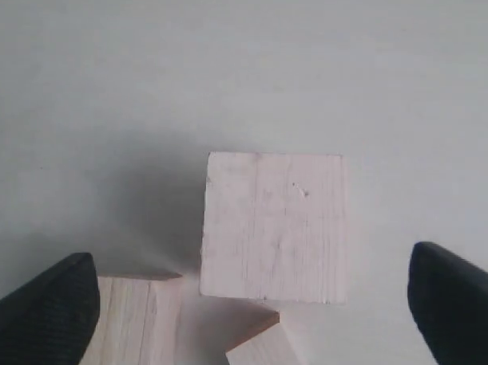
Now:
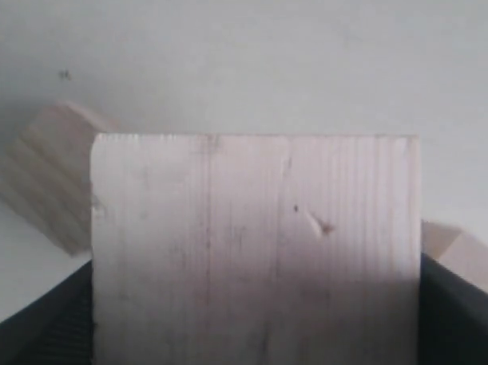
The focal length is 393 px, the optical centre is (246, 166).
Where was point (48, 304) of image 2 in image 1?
on the gripper
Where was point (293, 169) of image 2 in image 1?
moved
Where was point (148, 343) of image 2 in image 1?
on the gripper
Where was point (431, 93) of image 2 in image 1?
[365, 265]
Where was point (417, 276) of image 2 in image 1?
moved
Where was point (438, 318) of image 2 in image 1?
on the gripper
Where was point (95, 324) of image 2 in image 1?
moved
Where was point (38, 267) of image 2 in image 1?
out of view
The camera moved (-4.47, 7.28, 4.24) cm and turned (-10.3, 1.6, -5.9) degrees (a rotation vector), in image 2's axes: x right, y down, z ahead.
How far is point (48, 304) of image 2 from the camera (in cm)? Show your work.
Match in image 1: it moves with the camera, so can't triangulate
Depth: about 8.3 cm
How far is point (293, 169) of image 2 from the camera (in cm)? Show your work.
Match in image 1: it moved, so can't triangulate
Depth: about 9.2 cm
